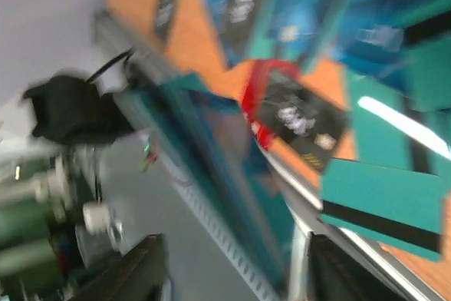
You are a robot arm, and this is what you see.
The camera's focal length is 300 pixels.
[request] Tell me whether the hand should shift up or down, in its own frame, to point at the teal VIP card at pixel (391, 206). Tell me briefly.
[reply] It's down in the gripper's frame.
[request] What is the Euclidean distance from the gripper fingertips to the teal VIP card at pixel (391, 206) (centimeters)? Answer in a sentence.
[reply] Right now, the teal VIP card at pixel (391, 206) is 13.8 cm from the gripper tips.
